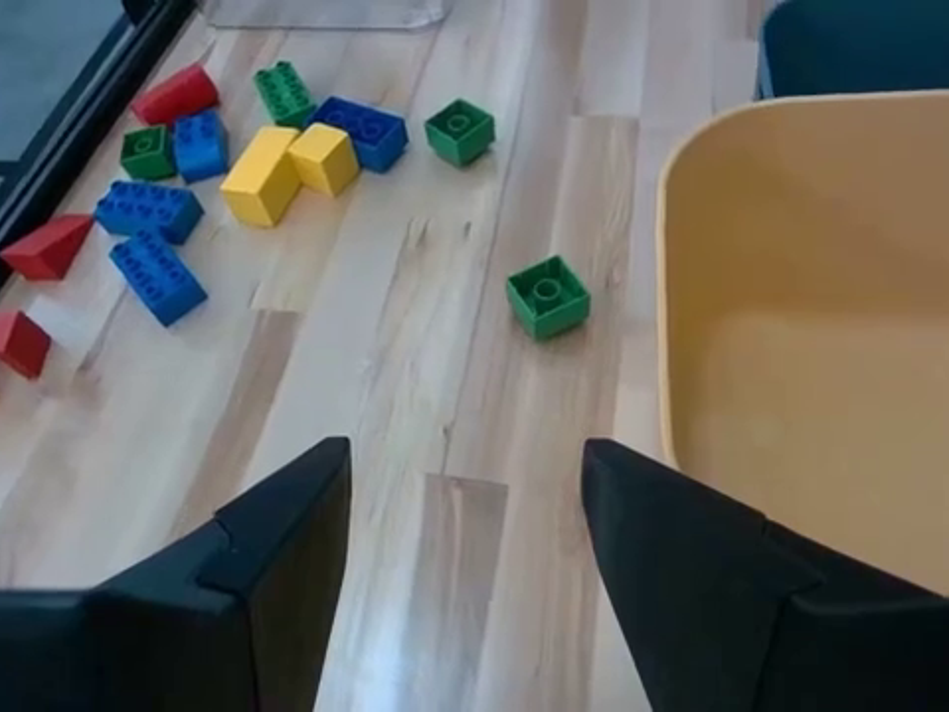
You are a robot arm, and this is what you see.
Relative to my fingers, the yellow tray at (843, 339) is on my right.
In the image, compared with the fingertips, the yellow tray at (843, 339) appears higher.
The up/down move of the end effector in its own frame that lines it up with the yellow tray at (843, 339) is 3.5 cm down.
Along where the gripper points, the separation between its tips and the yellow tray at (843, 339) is 18.4 cm.
